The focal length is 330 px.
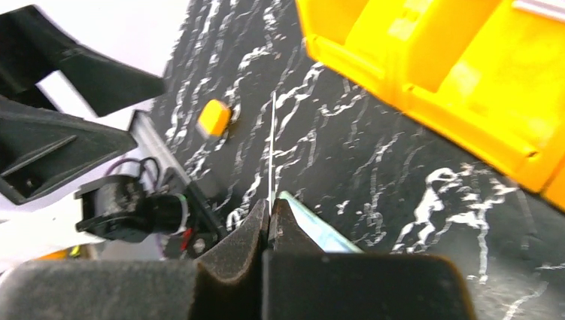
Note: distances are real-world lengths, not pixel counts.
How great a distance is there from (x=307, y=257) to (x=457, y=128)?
22.5cm

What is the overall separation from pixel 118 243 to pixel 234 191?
1.333 ft

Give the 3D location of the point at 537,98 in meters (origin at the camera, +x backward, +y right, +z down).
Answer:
(-0.225, 0.180, -0.044)

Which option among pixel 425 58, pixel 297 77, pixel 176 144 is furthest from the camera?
pixel 176 144

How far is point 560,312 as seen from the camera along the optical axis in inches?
7.91

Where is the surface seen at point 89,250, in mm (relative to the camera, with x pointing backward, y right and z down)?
(-784, -466, 218)

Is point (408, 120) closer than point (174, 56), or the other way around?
point (408, 120)

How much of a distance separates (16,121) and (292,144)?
0.839ft

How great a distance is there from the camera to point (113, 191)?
427 mm

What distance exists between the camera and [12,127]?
199mm

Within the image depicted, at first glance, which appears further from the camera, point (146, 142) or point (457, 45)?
point (146, 142)

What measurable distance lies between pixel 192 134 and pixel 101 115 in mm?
243

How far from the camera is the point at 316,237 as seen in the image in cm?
33.7

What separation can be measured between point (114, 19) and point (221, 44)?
0.747ft

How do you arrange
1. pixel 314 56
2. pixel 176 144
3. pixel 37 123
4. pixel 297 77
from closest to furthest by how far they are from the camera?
pixel 37 123 → pixel 314 56 → pixel 297 77 → pixel 176 144

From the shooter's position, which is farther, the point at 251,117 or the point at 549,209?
the point at 251,117

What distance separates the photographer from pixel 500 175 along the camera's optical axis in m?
0.235

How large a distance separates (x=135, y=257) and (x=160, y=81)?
1.516 ft

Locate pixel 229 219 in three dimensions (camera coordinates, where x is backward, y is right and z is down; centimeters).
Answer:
(-44.9, -7.2, 8.2)

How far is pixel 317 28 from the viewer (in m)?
0.321

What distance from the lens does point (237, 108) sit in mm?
473

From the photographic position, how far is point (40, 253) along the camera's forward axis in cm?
42.2

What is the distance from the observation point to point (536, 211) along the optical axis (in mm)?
217
